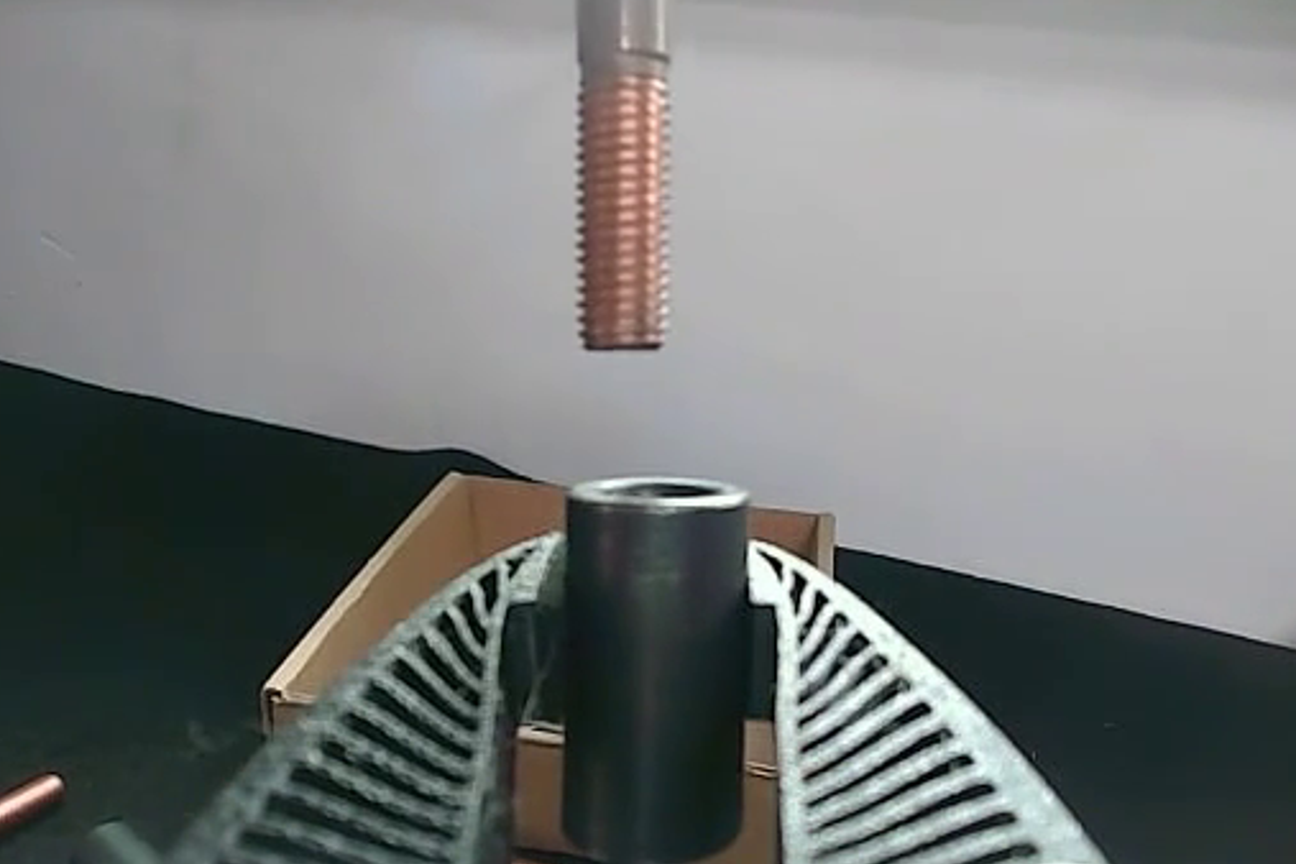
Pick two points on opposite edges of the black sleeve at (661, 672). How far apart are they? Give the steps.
Actual size: about 2.1 cm
Opposite edges: (558, 672), (750, 672)
Size in pixels = 750 - 558 = 192 px
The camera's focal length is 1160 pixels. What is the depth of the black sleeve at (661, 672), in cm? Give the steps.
Depth = focal length * actual size / size in pixels = 1160 * 2.1 / 192 = 12.7 cm
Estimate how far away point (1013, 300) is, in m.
0.47
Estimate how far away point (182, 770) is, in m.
0.38
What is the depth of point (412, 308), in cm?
57.6
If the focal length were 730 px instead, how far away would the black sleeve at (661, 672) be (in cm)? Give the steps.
Depth = focal length * actual size / size in pixels = 730 * 2.1 / 192 = 8.0 cm
